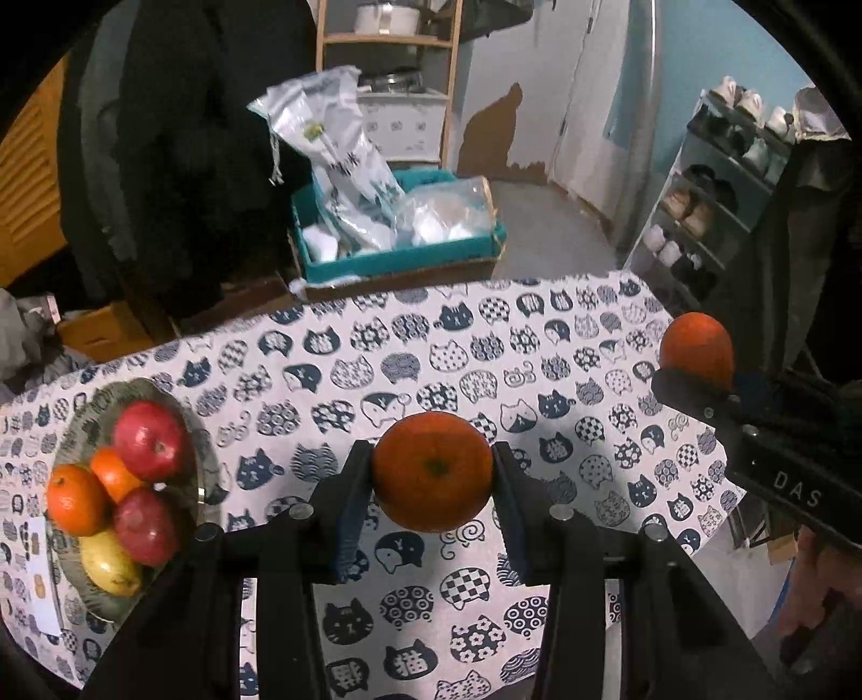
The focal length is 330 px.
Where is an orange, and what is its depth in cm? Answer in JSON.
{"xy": [432, 460], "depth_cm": 9.8}
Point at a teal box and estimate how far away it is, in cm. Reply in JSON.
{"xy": [486, 246], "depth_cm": 54.2}
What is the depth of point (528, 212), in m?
1.406
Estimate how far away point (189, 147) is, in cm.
31.8
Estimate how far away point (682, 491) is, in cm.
27.3
